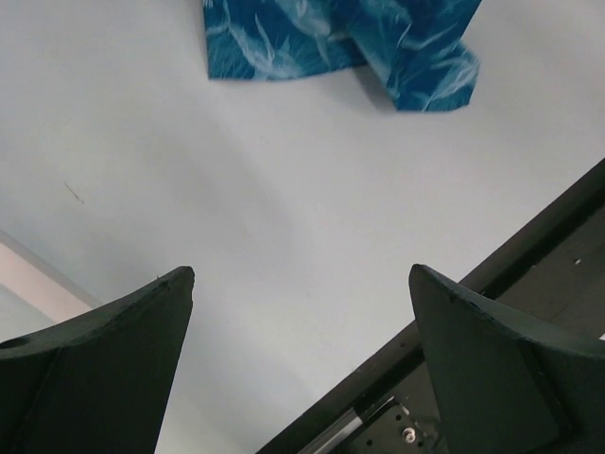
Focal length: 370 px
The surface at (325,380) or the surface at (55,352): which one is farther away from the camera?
The more distant is the surface at (325,380).
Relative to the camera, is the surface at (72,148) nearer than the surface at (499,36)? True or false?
True
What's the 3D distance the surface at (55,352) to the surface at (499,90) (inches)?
18.0 inches or so.
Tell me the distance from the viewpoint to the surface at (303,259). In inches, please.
I'd estimate 14.9 inches.
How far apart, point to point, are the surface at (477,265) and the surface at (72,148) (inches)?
approx 17.0 inches
